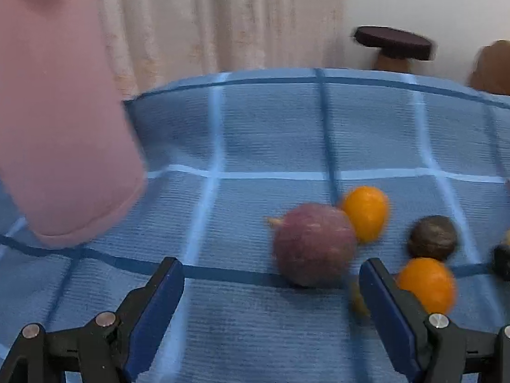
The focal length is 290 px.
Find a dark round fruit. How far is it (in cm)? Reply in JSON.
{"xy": [432, 238], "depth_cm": 16.1}
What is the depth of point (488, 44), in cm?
159.7
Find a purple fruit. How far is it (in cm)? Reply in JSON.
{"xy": [314, 244], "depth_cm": 14.1}
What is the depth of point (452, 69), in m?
1.926
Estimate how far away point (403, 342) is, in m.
0.067
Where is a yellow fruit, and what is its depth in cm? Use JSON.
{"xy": [365, 204], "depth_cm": 18.0}
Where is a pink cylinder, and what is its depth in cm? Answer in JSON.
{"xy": [45, 108], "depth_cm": 13.8}
